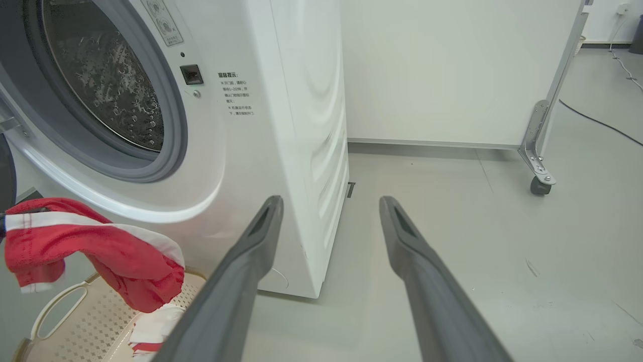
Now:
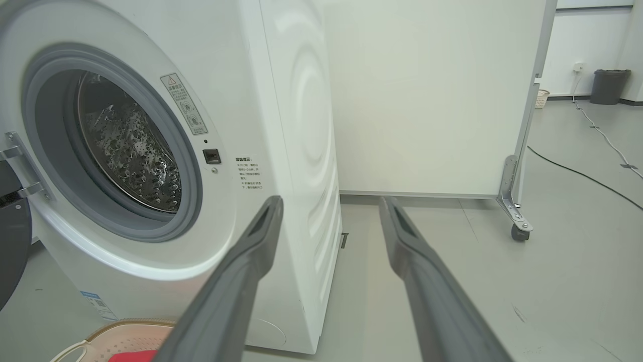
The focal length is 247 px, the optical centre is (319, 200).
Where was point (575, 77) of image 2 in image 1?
[617, 21]
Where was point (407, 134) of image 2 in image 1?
[426, 72]
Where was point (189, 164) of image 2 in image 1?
[168, 88]
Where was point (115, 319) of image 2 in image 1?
hidden
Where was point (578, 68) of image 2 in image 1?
[623, 10]
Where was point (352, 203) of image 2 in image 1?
[360, 152]
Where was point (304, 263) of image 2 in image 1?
[305, 208]
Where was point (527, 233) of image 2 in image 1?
[549, 187]
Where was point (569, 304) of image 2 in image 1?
[584, 262]
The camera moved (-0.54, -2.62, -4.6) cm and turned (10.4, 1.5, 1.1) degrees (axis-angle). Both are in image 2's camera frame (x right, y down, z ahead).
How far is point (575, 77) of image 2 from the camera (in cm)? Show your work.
Same point in image 1: (617, 21)
Lens distortion: too large to triangulate
Estimated depth ≈ 252.5 cm
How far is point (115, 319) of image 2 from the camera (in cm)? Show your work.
Same point in image 1: hidden, so can't triangulate
Estimated depth ≈ 62.2 cm
